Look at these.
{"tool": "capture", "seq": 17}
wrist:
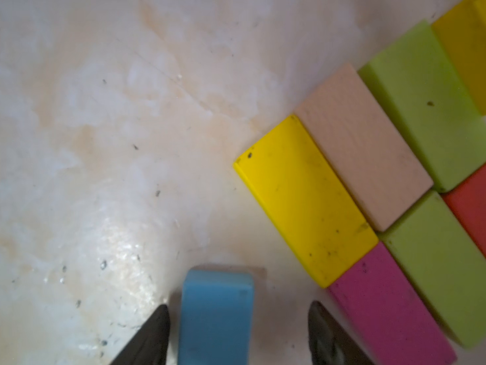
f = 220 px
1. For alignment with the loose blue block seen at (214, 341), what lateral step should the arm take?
left 0.8cm
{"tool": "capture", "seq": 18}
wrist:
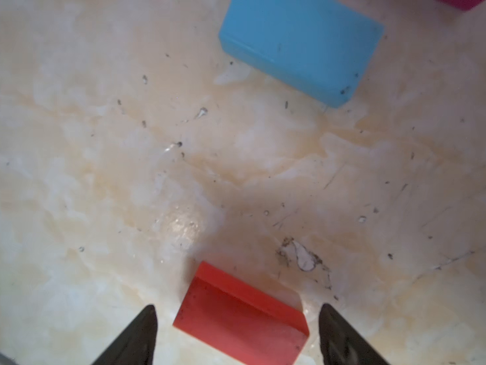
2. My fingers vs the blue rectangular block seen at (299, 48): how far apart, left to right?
right 2.5cm
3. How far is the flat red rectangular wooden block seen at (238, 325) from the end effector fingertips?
1.3cm
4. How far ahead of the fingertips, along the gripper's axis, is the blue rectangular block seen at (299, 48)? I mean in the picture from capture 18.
3.7cm
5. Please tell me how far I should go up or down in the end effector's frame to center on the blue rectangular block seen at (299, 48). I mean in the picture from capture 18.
up 9.7cm
